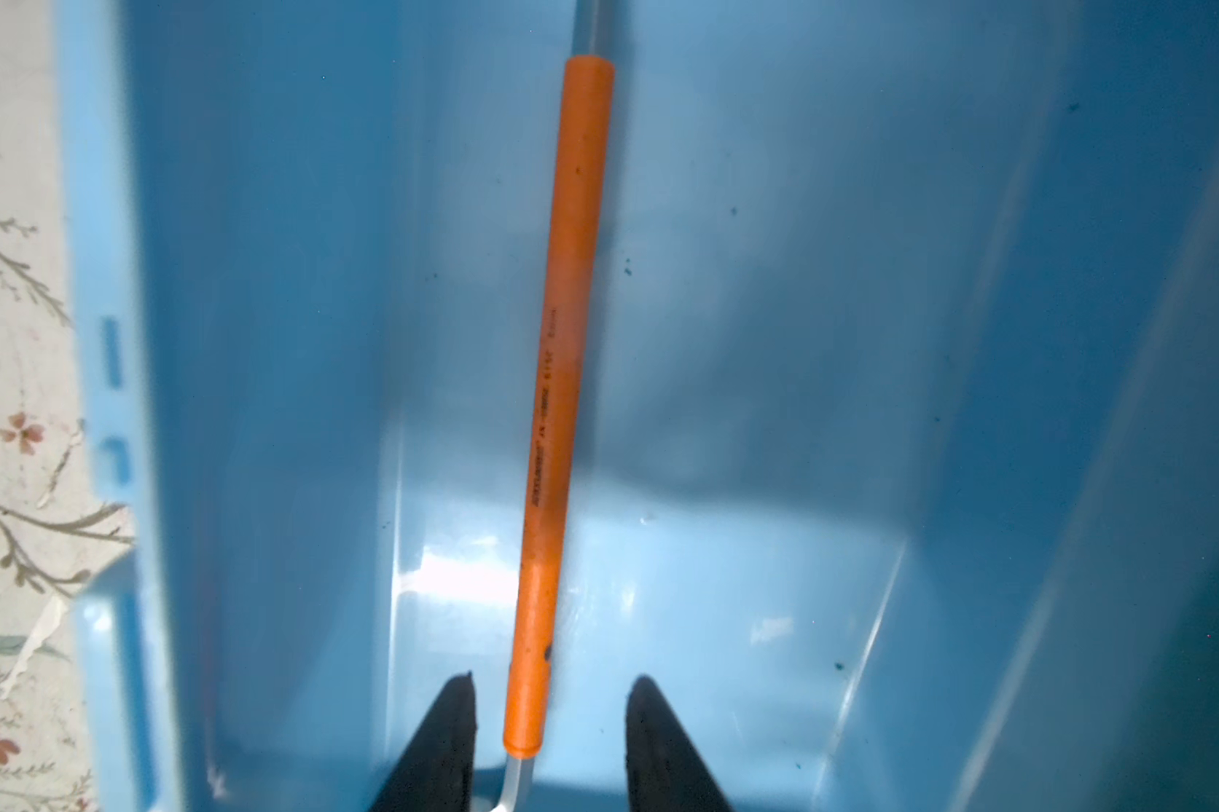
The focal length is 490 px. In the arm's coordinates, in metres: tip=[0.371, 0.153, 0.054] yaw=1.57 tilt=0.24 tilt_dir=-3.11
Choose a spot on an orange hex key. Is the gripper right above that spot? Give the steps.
Orange hex key: pixel (563, 379)
Spot straight below the gripper: (548, 610)
Offset right in the image ≈ 0.004 m
Offset up in the image ≈ 0.055 m
Image right, in the arm's axes = (cos(yaw), sin(yaw)) = (cos(1.57), sin(1.57)) = (0.001, 1.000)
Image up, in the arm's axes = (-sin(yaw), cos(yaw)) = (-1.000, 0.001)
Move = offset right × image right + offset up × image up = 0.004 × (0.001, 1.000) + 0.055 × (-1.000, 0.001) = (-0.055, 0.004) m
Goal = tip + move = (0.371, 0.153) + (-0.055, 0.004) = (0.316, 0.157) m
Distance to move = √((-0.055)² + 0.004²) = 0.055 m
Lined up (within 0.02 m)? 0.055 ≥ 0.02, so no
